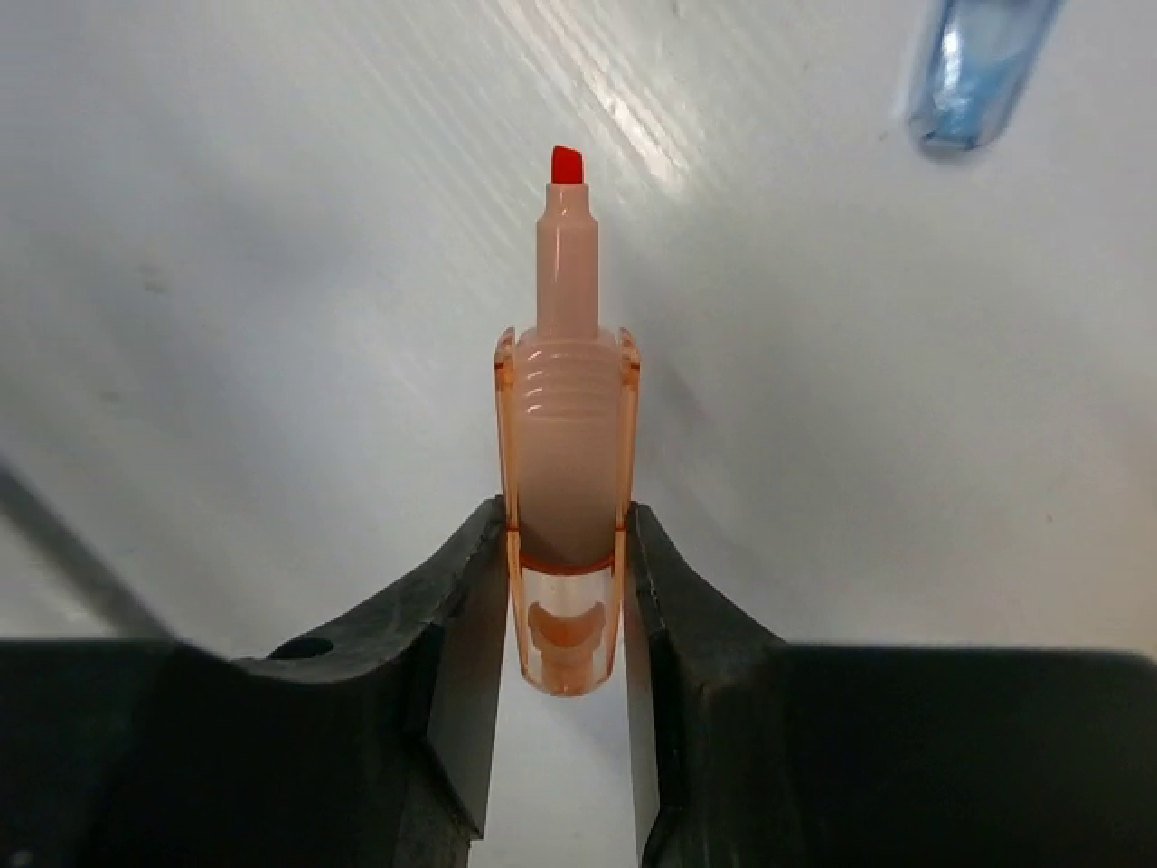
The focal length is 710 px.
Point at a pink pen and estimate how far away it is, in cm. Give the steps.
Location: (568, 375)
Opposite edges: (499, 421), (635, 421)
Apparent size = 635 - 499 = 136 px
Physical size ≈ 2.4 cm
Depth = focal length * physical size / apparent size = 710 * 2.4 / 136 = 12.5 cm
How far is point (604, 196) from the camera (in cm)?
17.9
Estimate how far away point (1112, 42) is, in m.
0.16
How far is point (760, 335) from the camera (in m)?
0.18
